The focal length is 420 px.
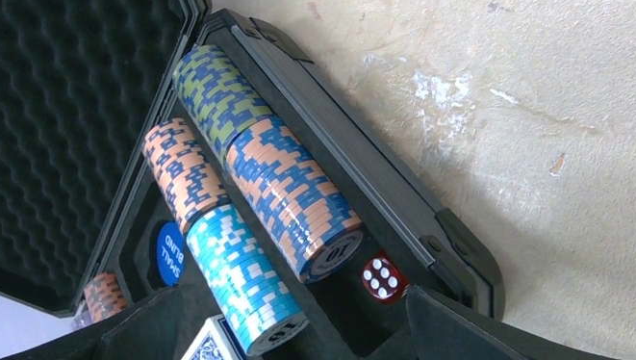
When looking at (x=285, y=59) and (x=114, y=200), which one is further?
(x=114, y=200)

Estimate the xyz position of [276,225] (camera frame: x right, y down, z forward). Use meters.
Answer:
(-0.017, 0.019, 0.175)

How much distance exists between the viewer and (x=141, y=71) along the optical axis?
27.2cm

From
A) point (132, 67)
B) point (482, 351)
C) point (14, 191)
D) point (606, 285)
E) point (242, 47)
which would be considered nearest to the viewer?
point (482, 351)

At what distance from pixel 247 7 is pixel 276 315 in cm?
21.2

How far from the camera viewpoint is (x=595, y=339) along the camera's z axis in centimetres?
16.1

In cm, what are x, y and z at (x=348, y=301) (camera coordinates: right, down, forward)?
(1.4, 5.5, 18.7)

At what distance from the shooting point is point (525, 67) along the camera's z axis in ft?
0.58

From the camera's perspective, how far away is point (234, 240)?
0.20 m

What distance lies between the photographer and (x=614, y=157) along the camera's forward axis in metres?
0.16

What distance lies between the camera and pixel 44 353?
77 mm

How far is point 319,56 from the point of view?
249 millimetres

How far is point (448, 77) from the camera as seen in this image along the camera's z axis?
0.649 feet

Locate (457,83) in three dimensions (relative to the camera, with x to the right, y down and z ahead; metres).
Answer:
(0.064, -0.044, 0.195)

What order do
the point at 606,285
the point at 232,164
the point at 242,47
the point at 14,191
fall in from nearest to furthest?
the point at 606,285 < the point at 232,164 < the point at 242,47 < the point at 14,191

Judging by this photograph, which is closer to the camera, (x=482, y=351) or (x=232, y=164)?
(x=482, y=351)

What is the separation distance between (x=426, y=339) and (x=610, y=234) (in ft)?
0.29

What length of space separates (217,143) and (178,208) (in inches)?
1.88

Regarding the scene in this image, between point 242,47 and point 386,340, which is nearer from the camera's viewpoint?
point 386,340

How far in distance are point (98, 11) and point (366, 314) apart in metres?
0.24

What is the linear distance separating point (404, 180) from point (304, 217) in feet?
0.16

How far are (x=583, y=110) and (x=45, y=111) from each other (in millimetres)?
328

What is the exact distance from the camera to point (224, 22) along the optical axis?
22.6 centimetres
